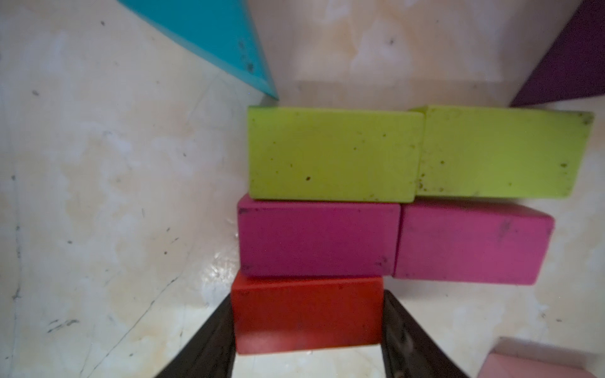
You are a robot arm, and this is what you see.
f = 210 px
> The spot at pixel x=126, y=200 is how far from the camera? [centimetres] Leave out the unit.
9.0
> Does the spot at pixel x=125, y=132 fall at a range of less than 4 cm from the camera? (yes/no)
no
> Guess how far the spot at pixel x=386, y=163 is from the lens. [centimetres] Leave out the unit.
7.5
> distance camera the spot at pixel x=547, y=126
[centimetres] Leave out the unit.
7.4
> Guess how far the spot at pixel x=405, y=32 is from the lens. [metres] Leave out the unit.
0.080
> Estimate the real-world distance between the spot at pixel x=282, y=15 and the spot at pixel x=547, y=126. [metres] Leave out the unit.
0.101
